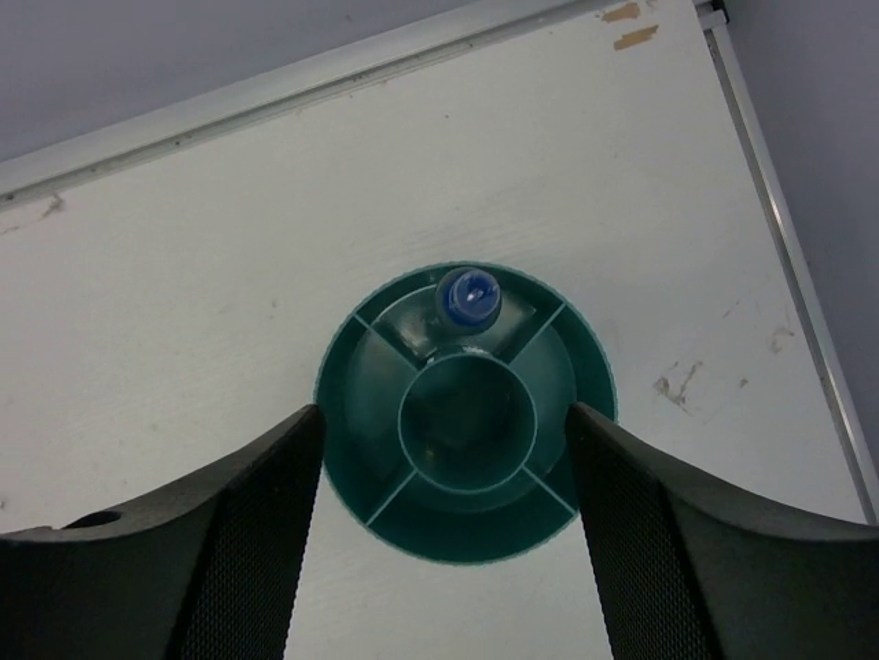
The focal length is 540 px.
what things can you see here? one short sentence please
there's a round green divided container with a small blue-topped item in it, on a scuffed white surface with metal edging, plus two black gripper fingers.
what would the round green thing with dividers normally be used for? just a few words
sorting and holding small items
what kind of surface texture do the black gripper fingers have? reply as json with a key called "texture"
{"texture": "fine ridged or dotted grid"}
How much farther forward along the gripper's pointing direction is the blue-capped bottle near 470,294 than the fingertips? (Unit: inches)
2.9
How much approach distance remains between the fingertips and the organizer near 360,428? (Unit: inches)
2.9
